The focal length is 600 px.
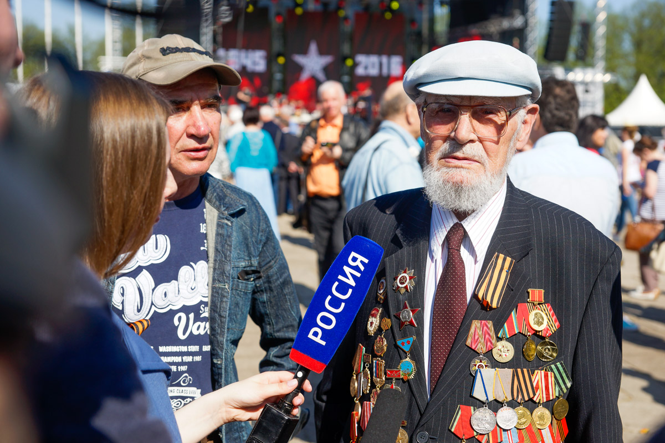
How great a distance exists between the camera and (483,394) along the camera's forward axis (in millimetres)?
1593

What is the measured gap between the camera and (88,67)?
2.24ft

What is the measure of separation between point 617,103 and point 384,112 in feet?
139

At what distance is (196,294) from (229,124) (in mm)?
9471

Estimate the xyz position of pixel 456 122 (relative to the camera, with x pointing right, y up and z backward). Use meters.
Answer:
(0.38, 0.30, -1.83)

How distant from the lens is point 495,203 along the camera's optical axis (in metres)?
1.85

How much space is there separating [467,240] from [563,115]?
2163mm

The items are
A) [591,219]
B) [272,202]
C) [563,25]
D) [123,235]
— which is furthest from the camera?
[563,25]

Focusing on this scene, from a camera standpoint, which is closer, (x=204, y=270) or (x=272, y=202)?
(x=204, y=270)

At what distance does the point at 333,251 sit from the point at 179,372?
3626 mm

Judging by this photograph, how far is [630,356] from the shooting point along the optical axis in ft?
18.8

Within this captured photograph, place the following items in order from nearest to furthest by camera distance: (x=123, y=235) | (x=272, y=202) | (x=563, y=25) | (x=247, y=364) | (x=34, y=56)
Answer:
1. (x=34, y=56)
2. (x=123, y=235)
3. (x=247, y=364)
4. (x=272, y=202)
5. (x=563, y=25)

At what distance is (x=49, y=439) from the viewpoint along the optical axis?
616 mm

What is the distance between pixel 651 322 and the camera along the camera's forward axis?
22.8 ft

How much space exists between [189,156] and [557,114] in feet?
7.96

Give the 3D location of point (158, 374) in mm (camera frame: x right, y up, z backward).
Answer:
(-367, -323, -1258)

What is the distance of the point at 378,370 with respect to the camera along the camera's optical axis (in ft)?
5.61

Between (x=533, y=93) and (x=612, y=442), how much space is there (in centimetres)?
102

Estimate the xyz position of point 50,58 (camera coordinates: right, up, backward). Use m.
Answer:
(-0.28, 0.16, -0.59)

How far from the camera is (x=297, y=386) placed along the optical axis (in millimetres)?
1530

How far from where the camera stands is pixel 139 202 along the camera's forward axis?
3.54 feet

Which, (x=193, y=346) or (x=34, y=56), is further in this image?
(x=193, y=346)
